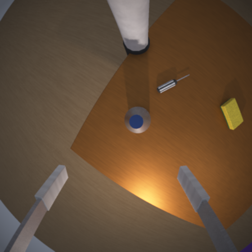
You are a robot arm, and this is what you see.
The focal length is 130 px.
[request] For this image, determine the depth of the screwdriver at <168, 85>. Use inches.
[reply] 14.1 in
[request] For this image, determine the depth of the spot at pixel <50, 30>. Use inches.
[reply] 43.5 in
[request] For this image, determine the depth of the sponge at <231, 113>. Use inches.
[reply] 12.7 in
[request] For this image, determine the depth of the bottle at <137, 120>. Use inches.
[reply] 10.5 in
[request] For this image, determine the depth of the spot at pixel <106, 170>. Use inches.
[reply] 17.7 in
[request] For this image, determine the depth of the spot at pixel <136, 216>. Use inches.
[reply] 49.2 in
